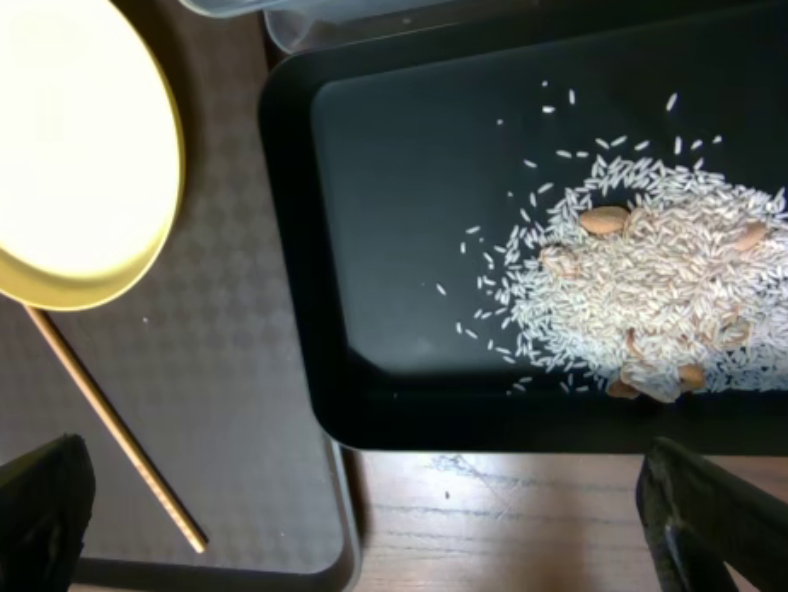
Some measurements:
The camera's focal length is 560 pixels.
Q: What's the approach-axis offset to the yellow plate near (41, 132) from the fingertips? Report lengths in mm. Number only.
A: 247
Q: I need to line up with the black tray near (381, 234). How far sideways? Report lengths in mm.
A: right: 10
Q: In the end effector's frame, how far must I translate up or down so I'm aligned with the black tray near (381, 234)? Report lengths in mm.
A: down: 24
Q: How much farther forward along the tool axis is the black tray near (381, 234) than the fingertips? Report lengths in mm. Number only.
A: 194
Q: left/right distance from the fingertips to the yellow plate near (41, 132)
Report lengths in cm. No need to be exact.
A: left: 18
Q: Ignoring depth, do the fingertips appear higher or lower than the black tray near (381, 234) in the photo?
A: lower
